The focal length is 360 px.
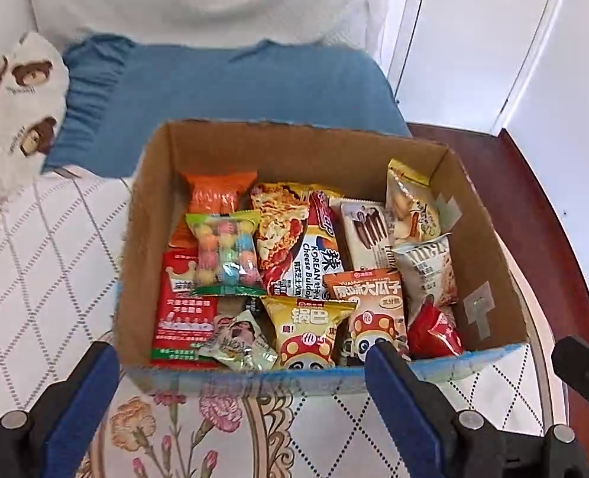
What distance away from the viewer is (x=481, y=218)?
347 mm

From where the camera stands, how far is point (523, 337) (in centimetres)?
26.7

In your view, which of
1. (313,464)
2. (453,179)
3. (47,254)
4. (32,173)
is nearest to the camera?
(313,464)

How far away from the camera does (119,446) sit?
0.260 metres

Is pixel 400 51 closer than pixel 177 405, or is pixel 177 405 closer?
pixel 177 405

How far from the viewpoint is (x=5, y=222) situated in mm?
353

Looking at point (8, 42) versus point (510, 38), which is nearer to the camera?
point (8, 42)

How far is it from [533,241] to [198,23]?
1887 mm

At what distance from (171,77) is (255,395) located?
3.988ft

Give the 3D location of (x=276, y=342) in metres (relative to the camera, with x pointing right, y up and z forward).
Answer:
(-0.014, -0.085, 0.292)

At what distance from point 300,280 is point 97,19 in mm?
1528

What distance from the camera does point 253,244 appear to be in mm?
352

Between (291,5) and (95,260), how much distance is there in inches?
54.11

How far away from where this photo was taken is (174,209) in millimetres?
381

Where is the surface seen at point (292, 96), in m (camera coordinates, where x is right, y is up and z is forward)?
(0.004, 0.480, 1.162)

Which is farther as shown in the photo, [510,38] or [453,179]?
[510,38]

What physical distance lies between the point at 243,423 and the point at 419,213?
276mm

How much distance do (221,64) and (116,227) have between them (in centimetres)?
110.4

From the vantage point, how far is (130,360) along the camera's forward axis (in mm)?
224

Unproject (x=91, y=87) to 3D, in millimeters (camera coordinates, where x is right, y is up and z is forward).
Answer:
(-728, 574, 1102)

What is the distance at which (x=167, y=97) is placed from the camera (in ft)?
3.635

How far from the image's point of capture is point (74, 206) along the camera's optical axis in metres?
0.374

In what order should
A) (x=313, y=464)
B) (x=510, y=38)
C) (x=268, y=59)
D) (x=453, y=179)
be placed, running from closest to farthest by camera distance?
1. (x=313, y=464)
2. (x=453, y=179)
3. (x=268, y=59)
4. (x=510, y=38)
